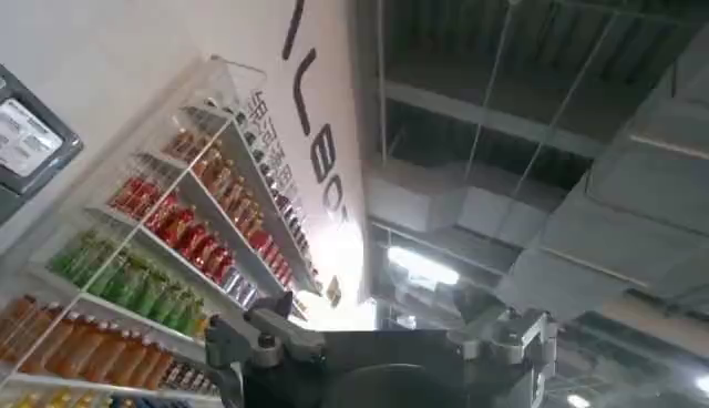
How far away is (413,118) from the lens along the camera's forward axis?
4.812 meters

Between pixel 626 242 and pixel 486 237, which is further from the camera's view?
pixel 486 237

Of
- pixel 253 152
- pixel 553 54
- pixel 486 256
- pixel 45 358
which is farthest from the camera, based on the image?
pixel 486 256

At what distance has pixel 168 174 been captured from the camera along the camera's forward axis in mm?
1643

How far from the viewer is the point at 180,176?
1.572 meters

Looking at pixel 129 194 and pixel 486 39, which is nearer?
pixel 129 194

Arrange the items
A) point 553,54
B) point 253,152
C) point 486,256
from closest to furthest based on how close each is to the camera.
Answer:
point 253,152, point 553,54, point 486,256

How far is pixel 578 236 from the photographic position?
3.791 m

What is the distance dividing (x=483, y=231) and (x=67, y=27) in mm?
5214

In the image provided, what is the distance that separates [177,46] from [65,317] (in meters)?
1.257

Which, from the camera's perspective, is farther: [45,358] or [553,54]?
[553,54]

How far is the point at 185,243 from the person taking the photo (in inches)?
73.70

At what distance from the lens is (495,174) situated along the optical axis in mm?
4649

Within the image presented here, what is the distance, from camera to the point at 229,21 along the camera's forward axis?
6.373 feet

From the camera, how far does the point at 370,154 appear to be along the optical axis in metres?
5.043

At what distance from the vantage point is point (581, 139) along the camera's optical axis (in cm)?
310.0

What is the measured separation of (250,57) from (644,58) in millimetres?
3065

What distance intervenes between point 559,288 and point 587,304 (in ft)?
1.408

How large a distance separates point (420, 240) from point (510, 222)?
1.650 meters

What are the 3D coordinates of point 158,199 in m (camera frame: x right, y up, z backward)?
(-0.882, 0.054, -1.609)

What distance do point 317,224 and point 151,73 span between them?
9.163ft

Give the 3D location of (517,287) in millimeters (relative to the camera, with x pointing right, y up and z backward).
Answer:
(2509, -1204, -5768)

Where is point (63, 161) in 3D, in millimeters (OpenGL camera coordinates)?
(-517, 87, -636)
